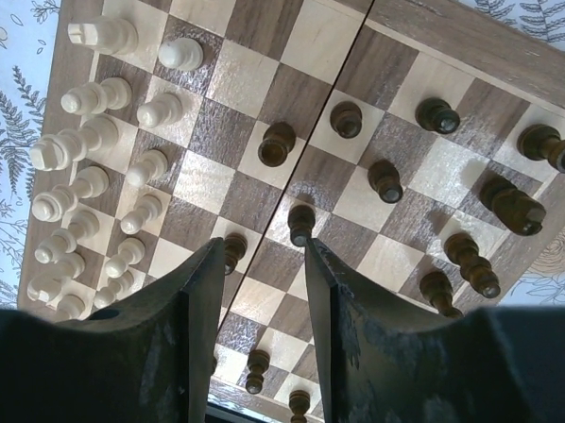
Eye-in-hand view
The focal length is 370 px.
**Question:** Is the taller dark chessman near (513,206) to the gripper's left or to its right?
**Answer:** Right, that's it.

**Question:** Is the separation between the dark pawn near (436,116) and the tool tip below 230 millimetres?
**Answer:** yes

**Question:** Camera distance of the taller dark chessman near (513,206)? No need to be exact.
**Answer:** 166 millimetres.

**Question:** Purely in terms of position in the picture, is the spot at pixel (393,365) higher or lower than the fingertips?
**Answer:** The spot at pixel (393,365) is lower in the picture.

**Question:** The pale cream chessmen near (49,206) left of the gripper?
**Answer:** yes

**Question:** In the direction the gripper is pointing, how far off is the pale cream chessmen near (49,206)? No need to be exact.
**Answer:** The pale cream chessmen near (49,206) is 31 millimetres ahead.

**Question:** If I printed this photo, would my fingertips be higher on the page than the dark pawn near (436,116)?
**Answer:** No.

